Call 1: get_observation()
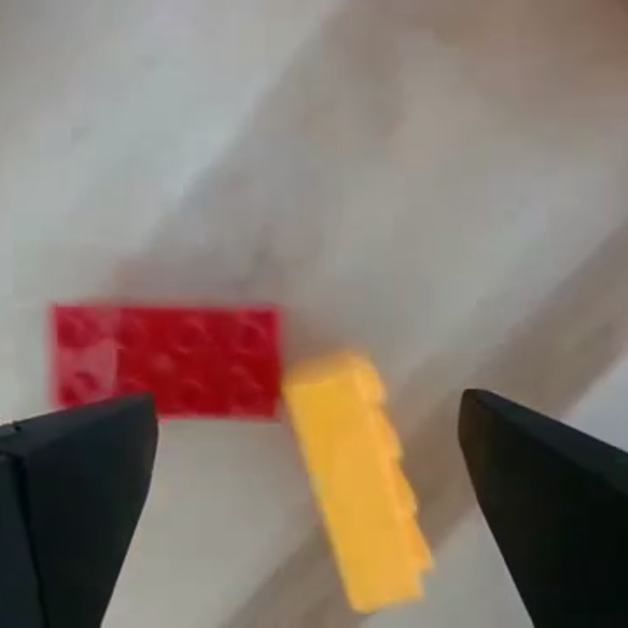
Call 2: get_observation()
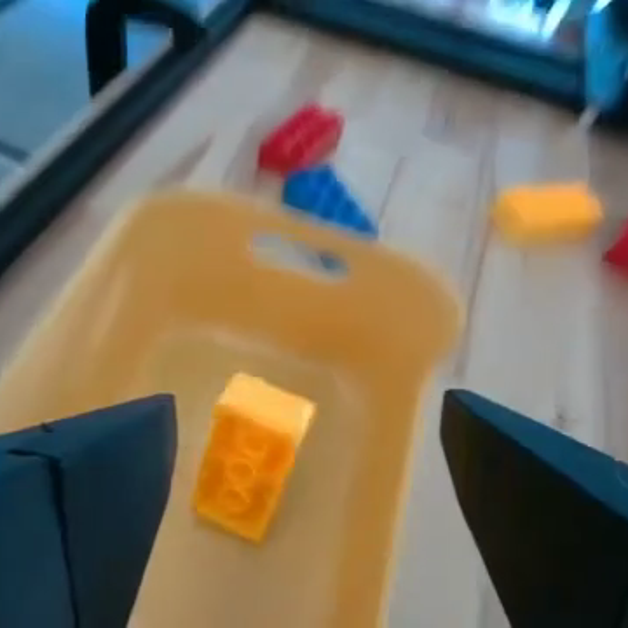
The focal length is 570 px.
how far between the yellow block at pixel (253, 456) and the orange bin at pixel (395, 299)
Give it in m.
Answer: about 0.088 m
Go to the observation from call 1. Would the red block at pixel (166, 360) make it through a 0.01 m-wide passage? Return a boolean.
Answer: false
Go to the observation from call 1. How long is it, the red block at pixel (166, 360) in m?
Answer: about 0.059 m
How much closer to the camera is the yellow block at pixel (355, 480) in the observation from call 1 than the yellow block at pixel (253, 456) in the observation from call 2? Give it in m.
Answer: 0.071 m
